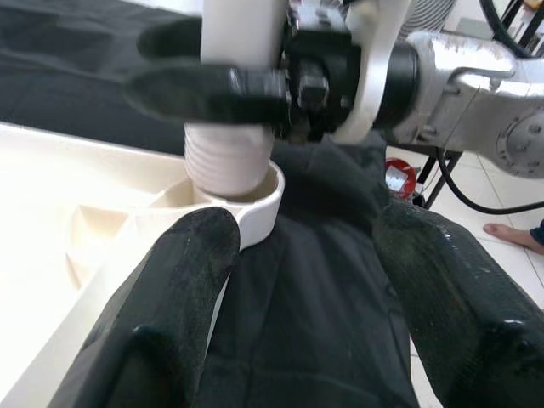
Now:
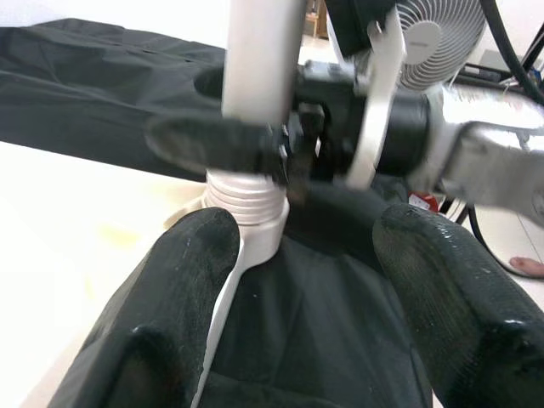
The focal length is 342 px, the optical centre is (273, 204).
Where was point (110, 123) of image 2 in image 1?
[68, 95]
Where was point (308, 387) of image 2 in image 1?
[290, 360]
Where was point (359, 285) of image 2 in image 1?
[338, 254]
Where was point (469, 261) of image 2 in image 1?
on the gripper
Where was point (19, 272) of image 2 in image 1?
out of view
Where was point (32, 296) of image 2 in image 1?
out of view
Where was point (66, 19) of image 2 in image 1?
out of view
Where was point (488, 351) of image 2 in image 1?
on the gripper
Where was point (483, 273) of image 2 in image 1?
on the gripper
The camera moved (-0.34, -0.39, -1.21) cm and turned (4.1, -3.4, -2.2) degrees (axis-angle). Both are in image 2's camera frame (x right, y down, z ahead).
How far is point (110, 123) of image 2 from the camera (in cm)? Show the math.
In image 1: (68, 95)
Lens distortion: small
Without the rotation = (68, 95) rotated by (-4.1, 3.4, 2.2) degrees = (102, 117)
Parallax in x = 102 - 110 = -8 px, too small to triangulate
Depth by eye ≈ 37.2 cm
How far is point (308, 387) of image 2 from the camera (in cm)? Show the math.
In image 1: (290, 360)
Lens distortion: small
Without the rotation = (290, 360) rotated by (-4.1, 3.4, 2.2) degrees = (305, 392)
Parallax in y = 392 - 387 = 5 px, too small to triangulate
Depth by eye ≈ 17.9 cm
